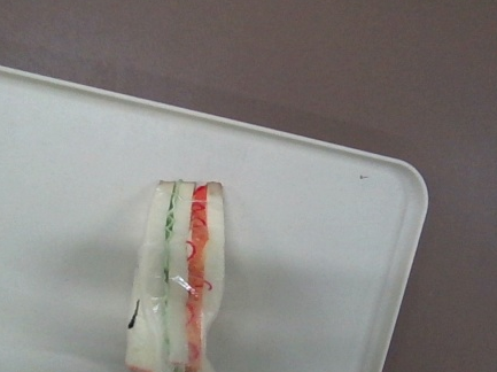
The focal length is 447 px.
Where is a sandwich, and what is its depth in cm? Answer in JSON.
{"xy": [178, 293], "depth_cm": 27.6}
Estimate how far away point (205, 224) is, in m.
0.289
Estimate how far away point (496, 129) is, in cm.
34.6
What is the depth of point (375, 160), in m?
0.337
